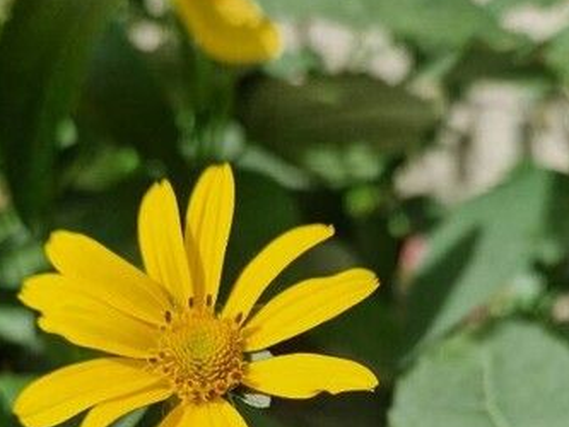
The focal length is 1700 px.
longest extent of the yellow petal at (79, 390) (millimetres) ... 21
the yellow petal at (79, 390)_width (millimetres) ... 7
the flower disc florets_width (millimetres) ... 14
true distance the yellow petal at (79, 390) to the yellow daisy-like flower at (185, 345) (millimetres) ... 19
